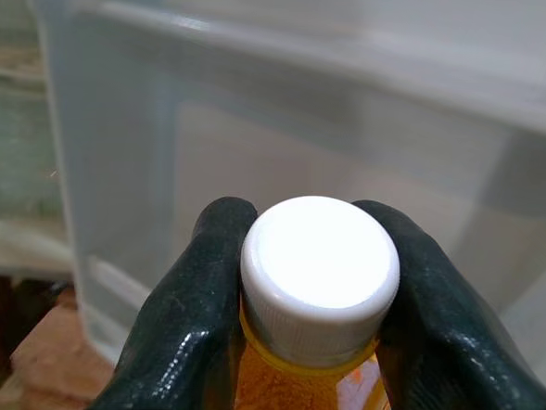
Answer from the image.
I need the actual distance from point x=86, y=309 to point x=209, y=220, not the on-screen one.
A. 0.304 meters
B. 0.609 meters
A
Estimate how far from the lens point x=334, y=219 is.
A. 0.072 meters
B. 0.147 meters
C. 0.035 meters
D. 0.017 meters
A
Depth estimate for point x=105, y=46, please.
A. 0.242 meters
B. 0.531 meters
A
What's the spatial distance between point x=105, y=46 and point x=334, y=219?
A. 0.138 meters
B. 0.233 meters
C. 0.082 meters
B
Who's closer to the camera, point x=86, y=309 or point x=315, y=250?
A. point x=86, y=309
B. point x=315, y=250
B
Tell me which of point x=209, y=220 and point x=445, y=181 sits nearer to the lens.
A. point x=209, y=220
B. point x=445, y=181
A
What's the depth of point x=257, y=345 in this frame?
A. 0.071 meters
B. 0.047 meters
A
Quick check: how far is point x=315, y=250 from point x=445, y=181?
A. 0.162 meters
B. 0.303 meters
A
